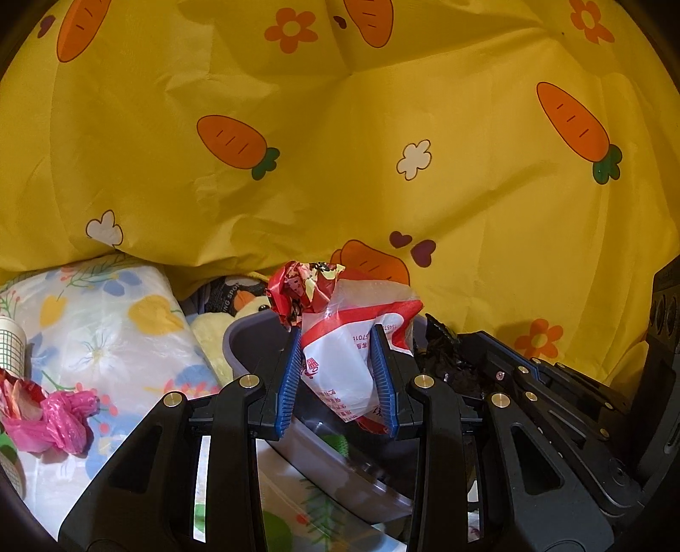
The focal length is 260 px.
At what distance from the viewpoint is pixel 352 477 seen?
4.93 inches

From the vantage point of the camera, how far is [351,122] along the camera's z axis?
41.5cm

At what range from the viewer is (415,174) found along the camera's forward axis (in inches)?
14.12

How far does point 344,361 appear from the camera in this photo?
10.1cm

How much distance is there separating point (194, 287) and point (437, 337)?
487mm

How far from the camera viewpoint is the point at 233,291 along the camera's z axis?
0.488 metres

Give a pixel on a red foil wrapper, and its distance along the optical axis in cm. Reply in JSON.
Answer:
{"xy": [293, 289], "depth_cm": 11.8}

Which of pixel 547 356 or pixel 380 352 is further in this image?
pixel 547 356

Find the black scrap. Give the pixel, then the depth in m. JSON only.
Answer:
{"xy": [442, 353], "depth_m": 0.153}

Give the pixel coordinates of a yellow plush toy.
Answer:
(222,325)

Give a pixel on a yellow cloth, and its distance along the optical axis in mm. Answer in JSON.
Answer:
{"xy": [340, 149], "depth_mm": 438}

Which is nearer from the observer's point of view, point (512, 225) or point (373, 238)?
point (512, 225)

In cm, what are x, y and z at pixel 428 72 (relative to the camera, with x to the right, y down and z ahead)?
(14.6, -31.5, 30.4)

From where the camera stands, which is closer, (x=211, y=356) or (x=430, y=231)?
(x=211, y=356)

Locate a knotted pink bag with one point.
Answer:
[60,421]

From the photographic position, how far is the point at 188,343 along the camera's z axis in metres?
0.258

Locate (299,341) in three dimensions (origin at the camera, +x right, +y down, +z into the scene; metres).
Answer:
(-0.016, 0.030, 0.105)

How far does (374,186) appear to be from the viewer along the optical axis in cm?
41.2

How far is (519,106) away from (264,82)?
15.40 inches

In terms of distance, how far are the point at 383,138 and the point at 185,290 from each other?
478mm

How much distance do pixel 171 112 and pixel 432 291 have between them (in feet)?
1.697

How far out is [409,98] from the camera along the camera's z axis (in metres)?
0.340

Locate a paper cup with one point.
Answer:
[11, 344]
